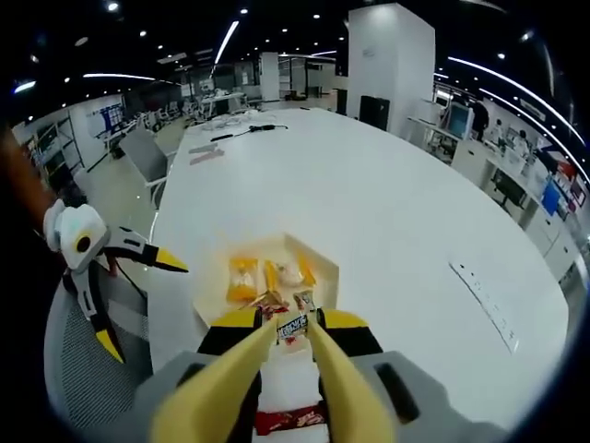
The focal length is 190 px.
[request] How far from the tray at column 206, row 288 is the small snack bar at column 294, row 329 in cm?
[reply] roughly 24.3 cm
[request] How much more distant than point column 398, row 374 is the tray at column 206, row 288 in cm?
[reply] roughly 25.0 cm
[request] From where this photo was taken, how far away is the small snack bar at column 294, row 329 in cm?
[reply] roughly 10.4 cm
[request] How far into the scene is point column 244, row 196, counting from the camera in cm?
[reply] roughly 49.0 cm
[request] Distance from point column 211, row 101 to point column 427, row 265 in cm?
[reply] roughly 567.4 cm
[request] Looking at this photo, what's the depth of point column 250, row 212 in cm?
[reply] roughly 43.9 cm
[request] Work out how far point column 250, row 212 is from point column 395, row 218. Use cm.
[reply] roughly 34.3 cm
[request] depth from camera for point column 427, row 265
Use cm.
[reply] roughly 31.3 cm
